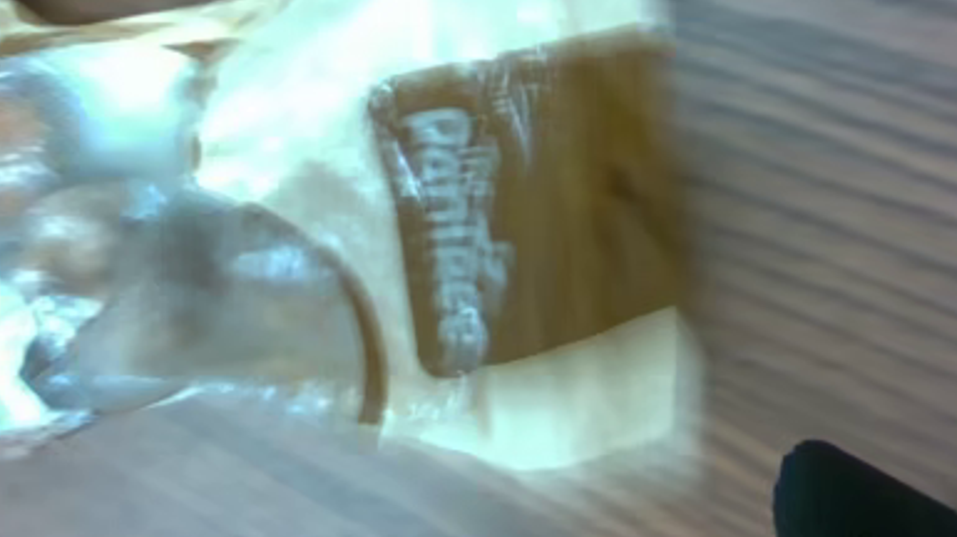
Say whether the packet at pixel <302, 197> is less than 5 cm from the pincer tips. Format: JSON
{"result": false}
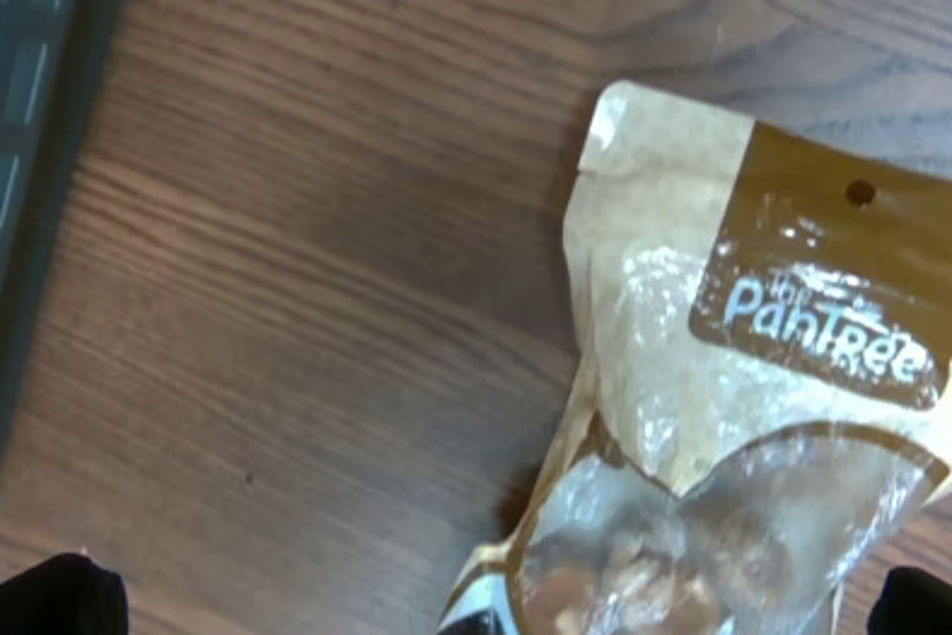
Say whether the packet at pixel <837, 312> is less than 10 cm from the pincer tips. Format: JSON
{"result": false}
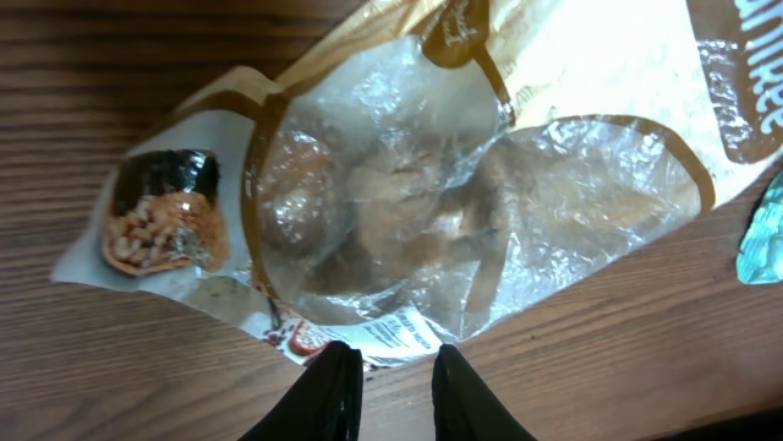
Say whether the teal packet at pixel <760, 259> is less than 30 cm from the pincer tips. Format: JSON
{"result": true}
